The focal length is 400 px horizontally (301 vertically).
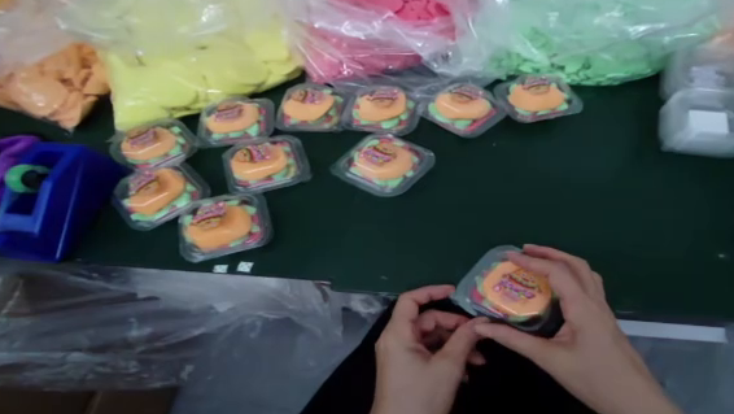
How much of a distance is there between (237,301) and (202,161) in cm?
46.4

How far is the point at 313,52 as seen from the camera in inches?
19.93

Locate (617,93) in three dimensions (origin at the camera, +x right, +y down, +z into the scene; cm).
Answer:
(31.9, -19.2, 46.8)

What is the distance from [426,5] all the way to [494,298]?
47.0cm

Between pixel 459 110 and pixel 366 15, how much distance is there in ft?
0.516

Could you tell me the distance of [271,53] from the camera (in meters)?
0.529

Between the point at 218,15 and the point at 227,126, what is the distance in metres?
0.161

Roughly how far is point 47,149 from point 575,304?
54.5cm

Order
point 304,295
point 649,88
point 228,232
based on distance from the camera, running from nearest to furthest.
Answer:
point 228,232
point 649,88
point 304,295

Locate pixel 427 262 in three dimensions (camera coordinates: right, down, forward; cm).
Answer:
(6.2, 7.2, 39.6)

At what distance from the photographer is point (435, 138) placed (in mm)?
468

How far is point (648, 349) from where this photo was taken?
917 mm

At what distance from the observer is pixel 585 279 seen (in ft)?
0.987

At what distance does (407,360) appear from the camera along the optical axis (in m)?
0.305

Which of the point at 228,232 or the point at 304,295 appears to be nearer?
the point at 228,232

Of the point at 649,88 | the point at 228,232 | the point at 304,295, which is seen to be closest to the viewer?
the point at 228,232

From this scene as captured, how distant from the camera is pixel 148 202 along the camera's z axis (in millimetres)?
444

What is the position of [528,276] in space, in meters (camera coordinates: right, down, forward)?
(0.135, 0.076, 0.323)

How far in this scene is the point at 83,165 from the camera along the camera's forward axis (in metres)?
0.458

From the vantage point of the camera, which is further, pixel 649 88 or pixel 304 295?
pixel 304 295

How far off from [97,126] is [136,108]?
109mm

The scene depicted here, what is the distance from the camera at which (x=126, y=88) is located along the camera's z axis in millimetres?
515
